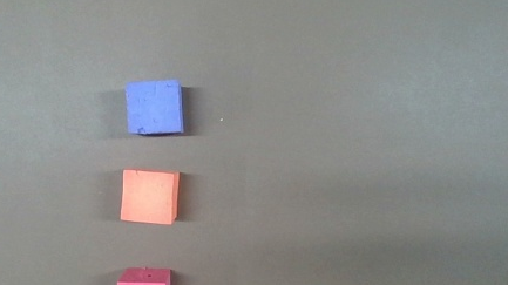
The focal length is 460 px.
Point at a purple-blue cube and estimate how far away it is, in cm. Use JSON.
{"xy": [155, 101], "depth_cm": 52.2}
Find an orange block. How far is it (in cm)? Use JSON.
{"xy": [149, 191], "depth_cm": 53.3}
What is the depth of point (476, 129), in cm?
56.8
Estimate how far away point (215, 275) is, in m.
0.605
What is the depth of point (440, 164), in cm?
57.6
